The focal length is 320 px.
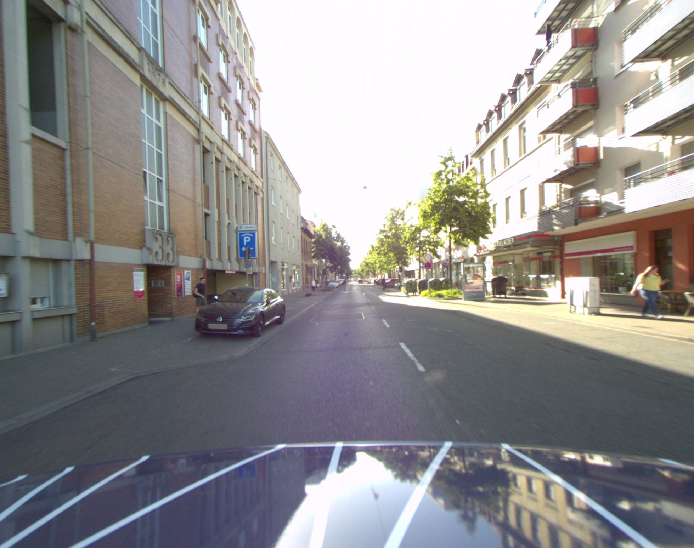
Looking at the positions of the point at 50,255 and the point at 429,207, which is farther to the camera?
the point at 429,207

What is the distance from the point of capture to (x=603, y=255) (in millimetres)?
15669

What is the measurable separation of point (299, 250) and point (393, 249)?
14.3 meters

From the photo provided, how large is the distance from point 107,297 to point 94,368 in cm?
309

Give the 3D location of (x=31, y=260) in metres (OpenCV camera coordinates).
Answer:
(-6.55, -0.28, 6.54)

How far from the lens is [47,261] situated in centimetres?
722

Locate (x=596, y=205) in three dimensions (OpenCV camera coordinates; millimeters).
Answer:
(11781, -3228, 15655)

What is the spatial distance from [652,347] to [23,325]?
561 inches

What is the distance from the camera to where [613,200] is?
1508 cm

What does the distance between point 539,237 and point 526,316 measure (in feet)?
21.9

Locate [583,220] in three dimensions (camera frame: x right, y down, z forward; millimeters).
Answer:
(11171, -2506, 15606)

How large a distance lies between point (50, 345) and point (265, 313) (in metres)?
5.09

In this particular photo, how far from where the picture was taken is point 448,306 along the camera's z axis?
2062cm

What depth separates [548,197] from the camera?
2058 centimetres

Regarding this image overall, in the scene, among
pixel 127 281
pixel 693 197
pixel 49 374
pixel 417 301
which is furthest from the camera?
pixel 417 301

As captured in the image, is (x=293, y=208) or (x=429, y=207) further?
(x=293, y=208)

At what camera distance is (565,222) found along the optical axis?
54.0ft

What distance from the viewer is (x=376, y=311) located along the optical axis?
17328 mm

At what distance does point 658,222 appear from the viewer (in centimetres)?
1303

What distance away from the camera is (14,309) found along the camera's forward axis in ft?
21.0

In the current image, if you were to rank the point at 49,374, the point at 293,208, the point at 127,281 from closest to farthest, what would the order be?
the point at 49,374
the point at 127,281
the point at 293,208

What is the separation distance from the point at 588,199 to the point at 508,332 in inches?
461

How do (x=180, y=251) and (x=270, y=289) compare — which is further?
(x=270, y=289)
